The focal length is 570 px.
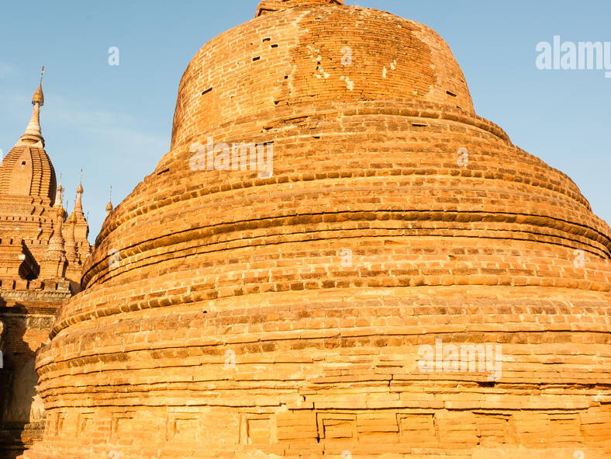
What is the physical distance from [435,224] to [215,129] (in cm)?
400

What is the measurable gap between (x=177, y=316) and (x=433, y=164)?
3.84 meters

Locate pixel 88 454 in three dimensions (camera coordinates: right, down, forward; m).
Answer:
(-2.43, 2.52, 6.34)

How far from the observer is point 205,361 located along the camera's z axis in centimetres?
601

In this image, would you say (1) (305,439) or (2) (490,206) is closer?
(1) (305,439)

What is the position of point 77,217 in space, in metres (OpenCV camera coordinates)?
(-13.42, -0.66, 32.55)

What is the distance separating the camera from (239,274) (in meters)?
6.50

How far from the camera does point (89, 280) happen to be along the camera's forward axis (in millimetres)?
9486

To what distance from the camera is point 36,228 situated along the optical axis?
29.9 metres

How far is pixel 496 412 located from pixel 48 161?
34905 millimetres

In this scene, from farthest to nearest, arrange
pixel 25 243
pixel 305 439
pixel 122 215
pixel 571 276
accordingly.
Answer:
1. pixel 25 243
2. pixel 122 215
3. pixel 571 276
4. pixel 305 439

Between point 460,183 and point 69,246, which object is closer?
point 460,183

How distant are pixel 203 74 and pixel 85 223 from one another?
80.5 ft

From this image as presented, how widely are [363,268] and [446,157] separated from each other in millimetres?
2374

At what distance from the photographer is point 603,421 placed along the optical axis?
238 inches

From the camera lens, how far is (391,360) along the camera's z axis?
222 inches

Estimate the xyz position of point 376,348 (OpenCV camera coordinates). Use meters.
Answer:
(0.66, 1.12, 5.70)

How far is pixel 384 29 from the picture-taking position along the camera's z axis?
10.3m

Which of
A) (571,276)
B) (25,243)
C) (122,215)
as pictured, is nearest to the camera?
(571,276)

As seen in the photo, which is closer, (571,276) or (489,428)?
(489,428)

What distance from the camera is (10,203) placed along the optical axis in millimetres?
31539

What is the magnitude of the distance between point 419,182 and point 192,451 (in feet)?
13.7

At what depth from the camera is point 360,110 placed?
8657 mm
